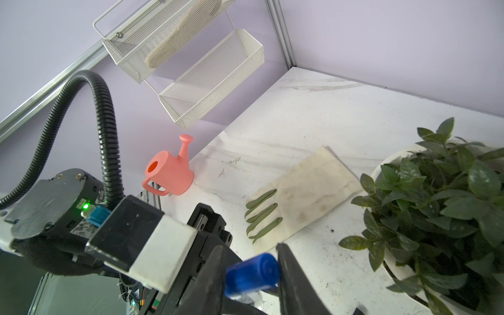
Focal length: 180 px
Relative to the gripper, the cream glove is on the right.
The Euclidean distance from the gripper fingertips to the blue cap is 0.012 m.
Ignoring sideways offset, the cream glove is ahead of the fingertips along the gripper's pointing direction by 0.240 m.
